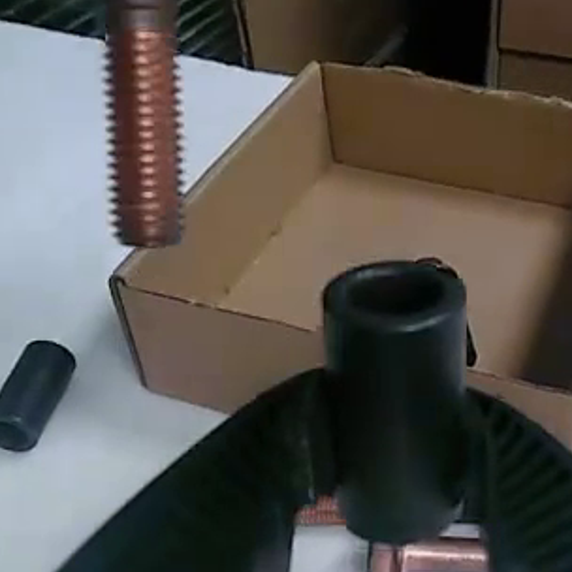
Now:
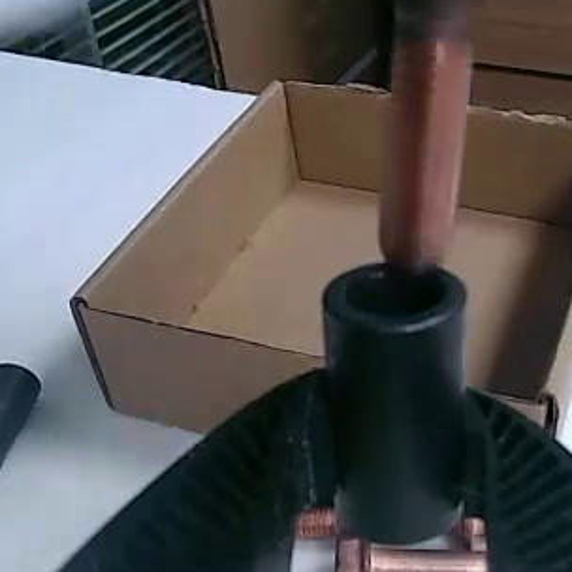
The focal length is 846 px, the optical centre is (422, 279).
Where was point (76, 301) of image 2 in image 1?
[114, 280]
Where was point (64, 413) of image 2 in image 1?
[100, 390]
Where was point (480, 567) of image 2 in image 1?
hidden
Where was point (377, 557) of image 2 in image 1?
[411, 545]
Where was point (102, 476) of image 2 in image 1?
[135, 455]
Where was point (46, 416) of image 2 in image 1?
[81, 393]
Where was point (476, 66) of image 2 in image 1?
[506, 51]
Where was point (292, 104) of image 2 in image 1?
[328, 86]
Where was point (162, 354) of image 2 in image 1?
[199, 335]
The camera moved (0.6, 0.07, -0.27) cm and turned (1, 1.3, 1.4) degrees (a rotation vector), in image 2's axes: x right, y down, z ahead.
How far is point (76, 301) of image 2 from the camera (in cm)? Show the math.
In image 1: (114, 280)
Lens distortion: small
Corrected for the turn = (114, 280) rotated by (-1, -1.3, -1.4) degrees = (92, 303)
Shift in x = 92 − 76 = 16 px
Pixels from centre = 92 − 422 = -330 px
Depth = (focal length × move right − pixels from centre × move ahead) / shift = (846 × 0.6 − (-330) × (-0.27)) / 16 = (507.6 − 89.1) / 16 = 418.5 / 16 = 26.2 cm
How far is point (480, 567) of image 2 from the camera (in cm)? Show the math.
In image 1: hidden, so can't triangulate
Depth ≈ 24.0 cm
